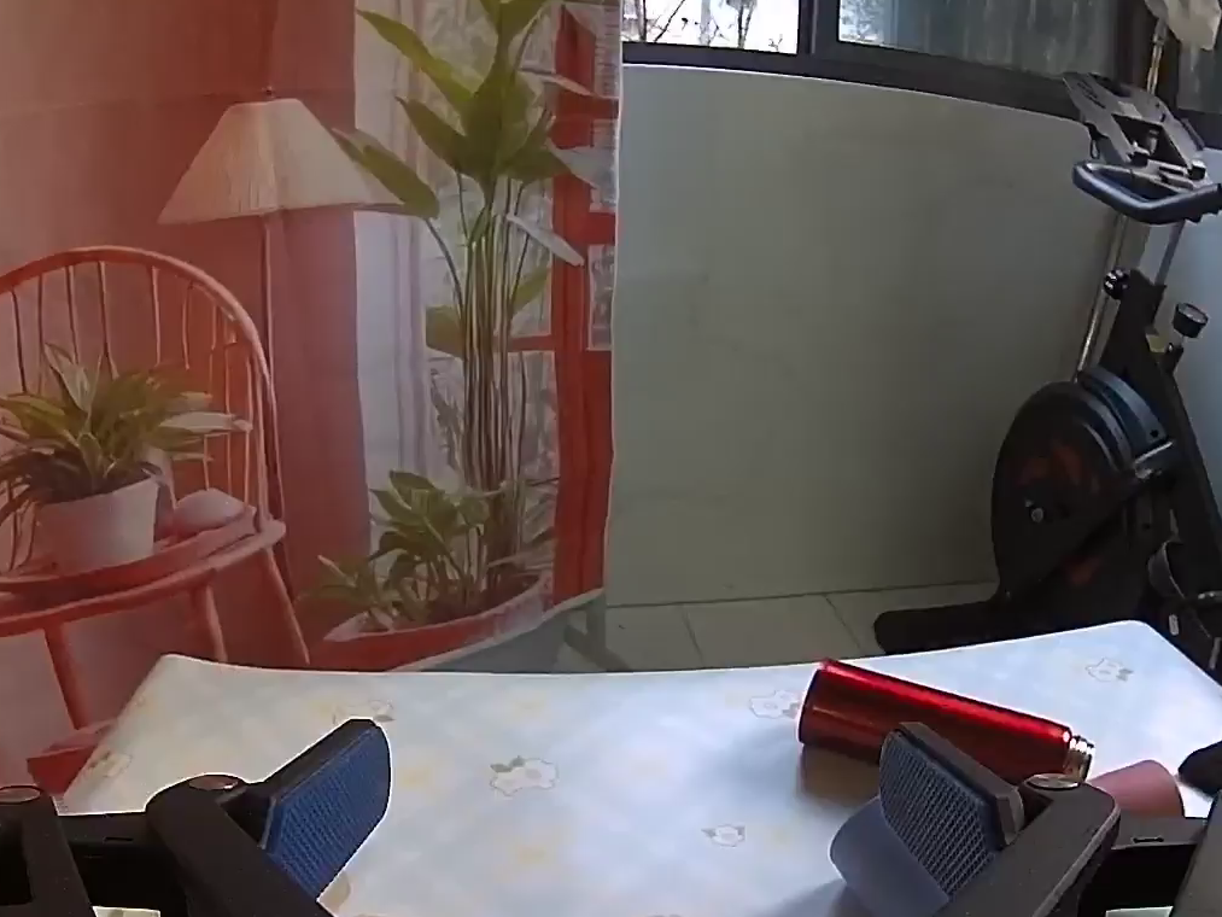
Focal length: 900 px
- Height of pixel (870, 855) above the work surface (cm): 4.8
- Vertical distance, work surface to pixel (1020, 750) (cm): 4.8
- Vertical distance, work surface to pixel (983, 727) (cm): 5.3
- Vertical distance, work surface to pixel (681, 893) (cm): 0.0
